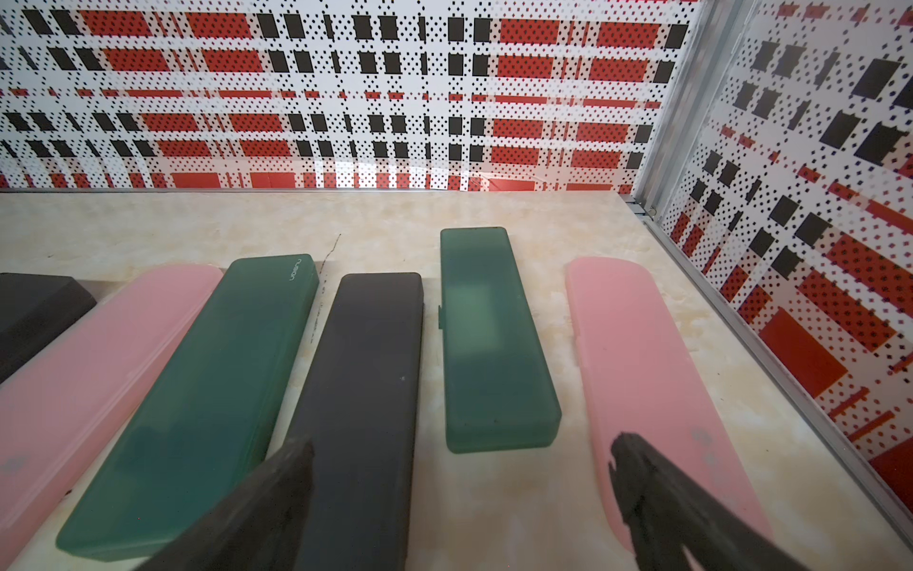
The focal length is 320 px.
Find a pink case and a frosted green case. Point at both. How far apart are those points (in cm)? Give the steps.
Pink case: at (636, 356), depth ≈ 25.2 cm
Frosted green case: at (493, 340), depth ≈ 23.0 cm
Difference in the image plane ≈ 11.6 cm
Depth difference = 25.2 − 23.0 = 2.2 cm
Straight-line distance = √(difference in the image plane² + depth difference²) = √(11.6² + 2.2²) = 11.8 cm
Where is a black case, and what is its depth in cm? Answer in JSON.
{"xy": [364, 396], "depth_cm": 19.8}
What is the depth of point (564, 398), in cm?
22.9
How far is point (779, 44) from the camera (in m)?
0.30
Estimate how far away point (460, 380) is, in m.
0.20
